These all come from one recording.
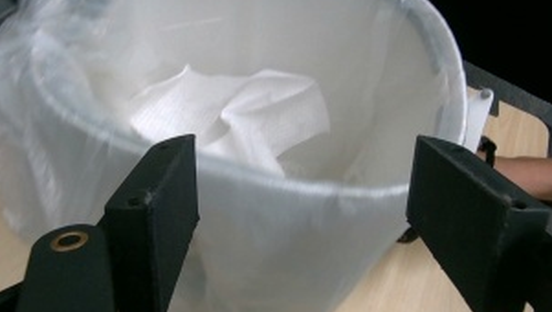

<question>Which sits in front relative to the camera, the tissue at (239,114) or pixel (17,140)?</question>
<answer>pixel (17,140)</answer>
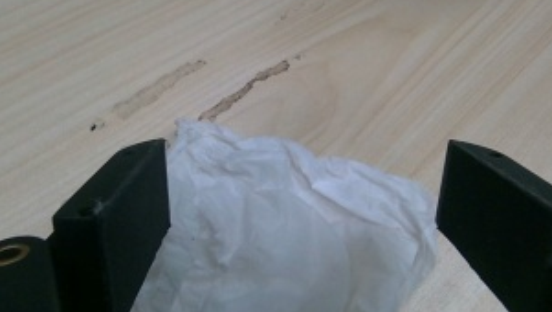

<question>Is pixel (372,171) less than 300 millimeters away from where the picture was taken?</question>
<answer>yep</answer>
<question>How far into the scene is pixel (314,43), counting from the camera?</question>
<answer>188 millimeters</answer>
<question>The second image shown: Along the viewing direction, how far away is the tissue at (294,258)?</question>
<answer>131 millimeters</answer>
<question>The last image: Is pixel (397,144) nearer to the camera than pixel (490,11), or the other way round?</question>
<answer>pixel (397,144)</answer>
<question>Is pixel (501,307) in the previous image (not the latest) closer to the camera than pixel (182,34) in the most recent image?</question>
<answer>yep</answer>
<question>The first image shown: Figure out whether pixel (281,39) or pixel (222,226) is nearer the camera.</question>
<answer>pixel (222,226)</answer>
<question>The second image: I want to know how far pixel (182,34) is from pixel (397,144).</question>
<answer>108 millimeters</answer>
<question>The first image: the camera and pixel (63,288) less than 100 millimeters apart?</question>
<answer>yep</answer>
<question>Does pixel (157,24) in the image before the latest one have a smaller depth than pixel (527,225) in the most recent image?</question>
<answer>nope</answer>
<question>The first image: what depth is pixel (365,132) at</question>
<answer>310 millimeters</answer>
